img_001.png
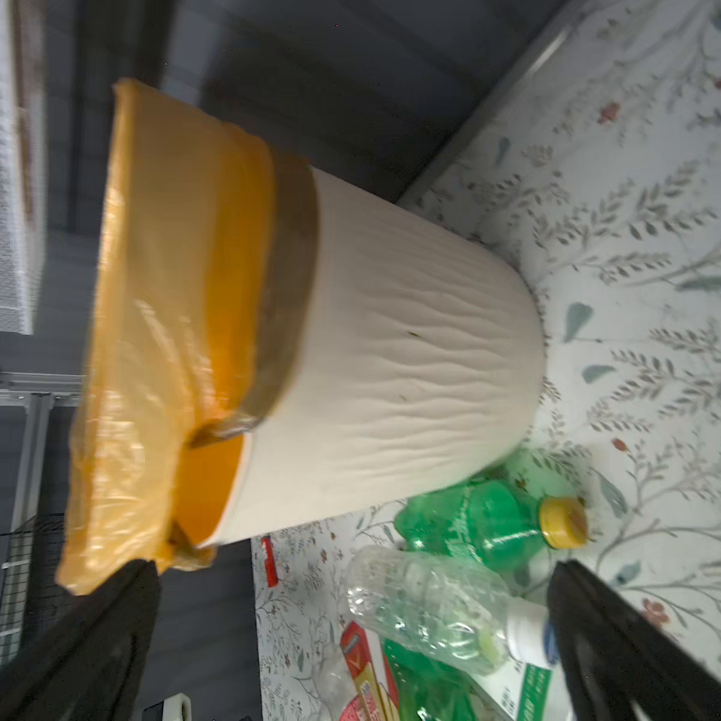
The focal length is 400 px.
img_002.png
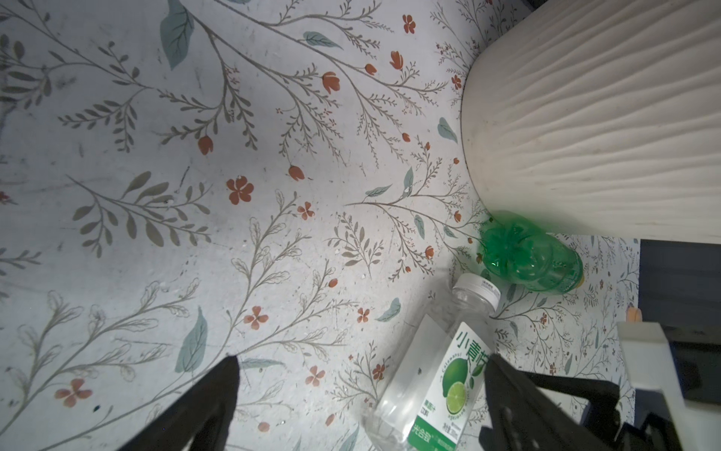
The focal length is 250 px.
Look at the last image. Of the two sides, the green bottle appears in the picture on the right.
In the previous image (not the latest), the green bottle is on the right.
